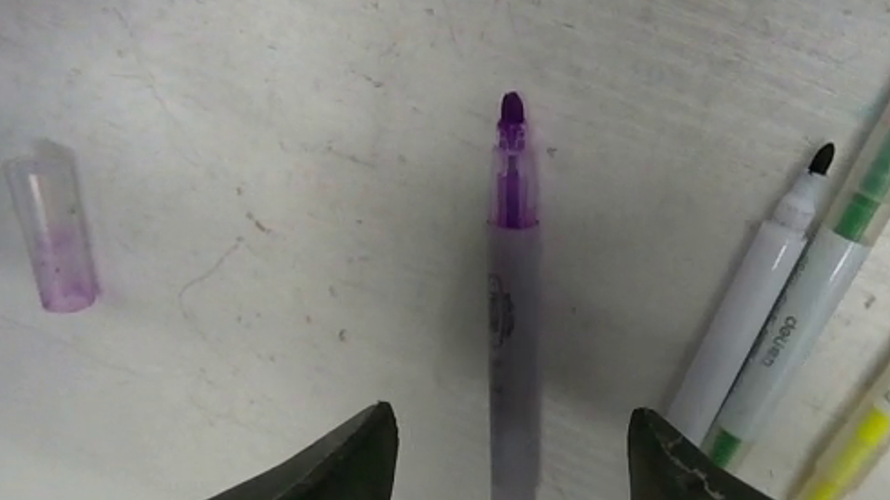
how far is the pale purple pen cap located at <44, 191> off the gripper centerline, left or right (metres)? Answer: About 0.121 metres to the left, I think.
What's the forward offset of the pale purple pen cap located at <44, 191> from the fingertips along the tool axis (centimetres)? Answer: Approximately 6.2 centimetres.
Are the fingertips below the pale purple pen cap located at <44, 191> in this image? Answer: Yes.
